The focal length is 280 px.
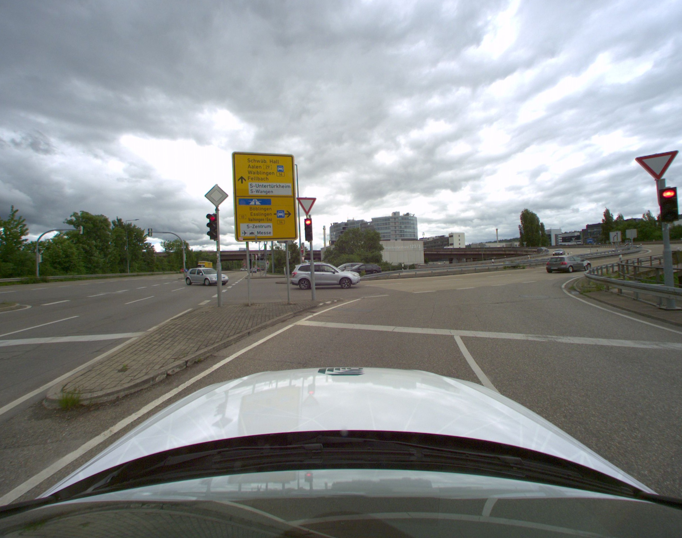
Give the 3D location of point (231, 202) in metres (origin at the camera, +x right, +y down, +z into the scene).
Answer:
(-3.98, -2.38, 9.84)

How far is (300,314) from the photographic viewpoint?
832 cm

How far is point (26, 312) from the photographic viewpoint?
9710 millimetres

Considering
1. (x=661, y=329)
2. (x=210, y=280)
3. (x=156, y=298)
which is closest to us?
(x=661, y=329)

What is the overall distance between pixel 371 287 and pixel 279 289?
6045 mm

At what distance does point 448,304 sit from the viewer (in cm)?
984

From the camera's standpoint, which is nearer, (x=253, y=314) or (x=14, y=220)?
(x=253, y=314)

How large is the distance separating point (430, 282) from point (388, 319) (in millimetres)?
13842

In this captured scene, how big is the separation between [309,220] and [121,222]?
193 ft

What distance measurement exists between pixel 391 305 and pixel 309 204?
5215 mm

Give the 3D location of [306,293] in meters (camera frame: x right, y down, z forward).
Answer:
(-1.93, 1.33, 15.17)

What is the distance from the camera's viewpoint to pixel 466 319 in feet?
23.9

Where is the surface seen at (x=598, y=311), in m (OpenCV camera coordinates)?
(7.31, 1.20, 7.98)

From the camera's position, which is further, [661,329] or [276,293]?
[276,293]

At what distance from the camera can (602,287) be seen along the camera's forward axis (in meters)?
12.4

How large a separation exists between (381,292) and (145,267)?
67108mm

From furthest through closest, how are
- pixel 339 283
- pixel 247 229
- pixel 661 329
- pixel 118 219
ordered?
1. pixel 118 219
2. pixel 339 283
3. pixel 247 229
4. pixel 661 329

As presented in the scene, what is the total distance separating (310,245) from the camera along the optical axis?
36.8ft

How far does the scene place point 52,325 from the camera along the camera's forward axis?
7.27 m

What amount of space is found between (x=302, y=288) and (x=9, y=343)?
43.7ft

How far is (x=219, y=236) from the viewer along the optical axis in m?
9.86

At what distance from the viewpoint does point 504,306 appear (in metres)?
9.26

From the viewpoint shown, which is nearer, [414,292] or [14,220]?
[414,292]
